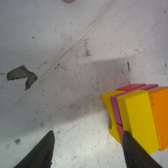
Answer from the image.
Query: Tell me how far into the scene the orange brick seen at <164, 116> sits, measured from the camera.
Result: Close to 94 millimetres.
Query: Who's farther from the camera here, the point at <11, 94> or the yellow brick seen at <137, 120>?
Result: The point at <11, 94>.
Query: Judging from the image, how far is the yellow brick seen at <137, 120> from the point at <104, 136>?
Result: Approximately 72 millimetres.
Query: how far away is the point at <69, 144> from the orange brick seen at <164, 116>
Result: Roughly 119 millimetres in a straight line.
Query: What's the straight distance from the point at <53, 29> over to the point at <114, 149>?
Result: The distance is about 186 millimetres.
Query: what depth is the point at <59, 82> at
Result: Roughly 130 millimetres.
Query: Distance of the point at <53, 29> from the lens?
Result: I'd say 130 millimetres.
